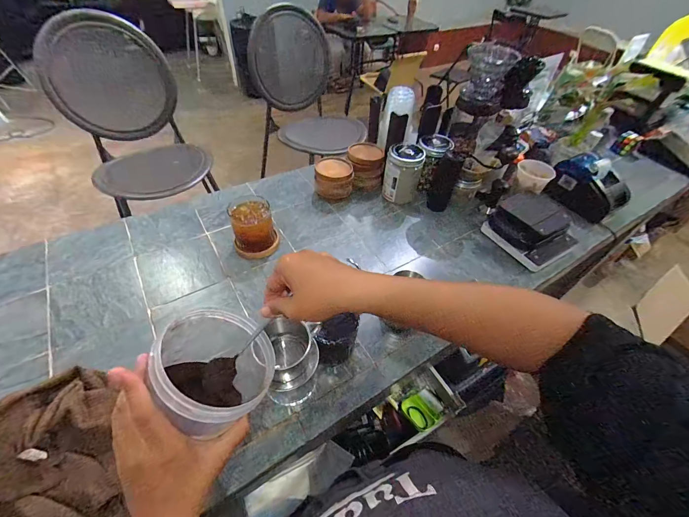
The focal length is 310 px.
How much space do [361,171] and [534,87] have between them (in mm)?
801

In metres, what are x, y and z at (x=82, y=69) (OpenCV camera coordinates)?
(-0.897, -0.647, 1.052)

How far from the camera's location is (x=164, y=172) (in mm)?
1328

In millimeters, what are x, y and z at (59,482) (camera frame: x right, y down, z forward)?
(-348, 273, 375)

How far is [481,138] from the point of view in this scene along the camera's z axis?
2.327ft

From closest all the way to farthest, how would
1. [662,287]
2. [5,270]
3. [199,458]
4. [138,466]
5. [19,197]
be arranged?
[138,466] < [199,458] < [5,270] < [662,287] < [19,197]

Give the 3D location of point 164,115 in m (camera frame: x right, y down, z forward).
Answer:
(-0.730, -0.579, 1.247)

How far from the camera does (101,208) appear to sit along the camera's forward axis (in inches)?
67.69

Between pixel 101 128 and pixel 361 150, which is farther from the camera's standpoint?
pixel 101 128

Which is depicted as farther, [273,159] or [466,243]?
[273,159]

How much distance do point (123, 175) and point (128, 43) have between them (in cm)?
47.4

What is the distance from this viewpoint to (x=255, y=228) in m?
0.606

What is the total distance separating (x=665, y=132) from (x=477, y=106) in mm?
715

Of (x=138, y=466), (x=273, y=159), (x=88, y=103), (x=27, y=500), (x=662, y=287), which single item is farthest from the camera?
(x=273, y=159)

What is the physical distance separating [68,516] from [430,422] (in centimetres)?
59.6

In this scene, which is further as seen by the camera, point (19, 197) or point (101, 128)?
point (19, 197)

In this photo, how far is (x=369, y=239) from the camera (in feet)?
2.350

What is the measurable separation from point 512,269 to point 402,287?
1.669ft

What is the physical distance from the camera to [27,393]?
0.397 m

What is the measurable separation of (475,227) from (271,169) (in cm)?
108.8

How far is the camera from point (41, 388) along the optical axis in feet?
1.342

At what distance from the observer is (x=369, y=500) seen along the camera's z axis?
0.749 ft

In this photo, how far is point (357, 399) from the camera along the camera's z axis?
487 mm
